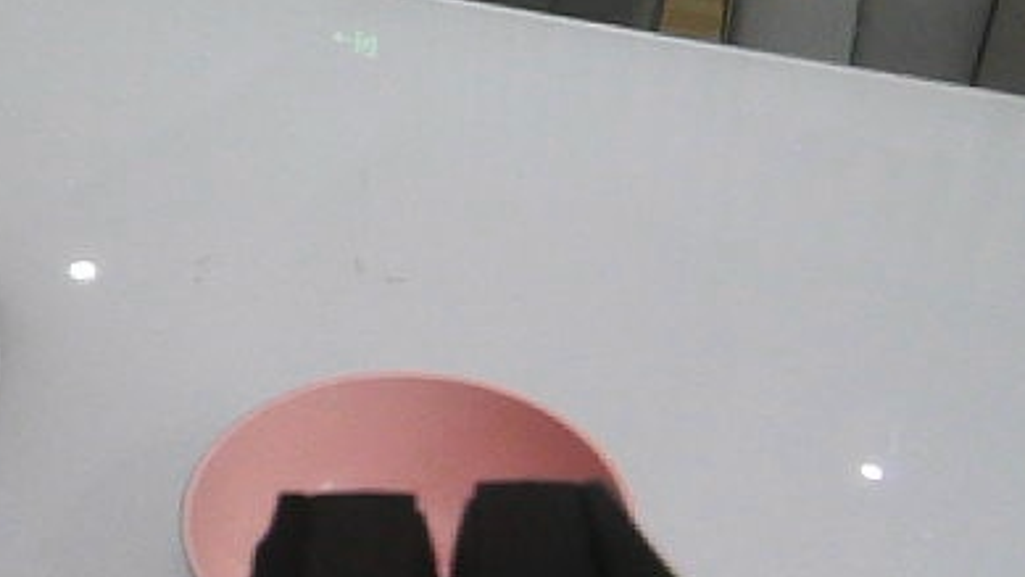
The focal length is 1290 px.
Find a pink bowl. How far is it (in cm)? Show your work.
Location: (396, 438)
Edges: (183, 513), (594, 445)
Size in pixels = sqrt((594 - 183)^2 + (513 - 445)^2) = 417 px
Real size: about 13.2 cm
Distance = focal length * real size / size in pixels = 1290 * 13.2 / 417 = 40.8 cm
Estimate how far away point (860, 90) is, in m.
0.832
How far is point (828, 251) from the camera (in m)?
0.648
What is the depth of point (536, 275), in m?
0.616
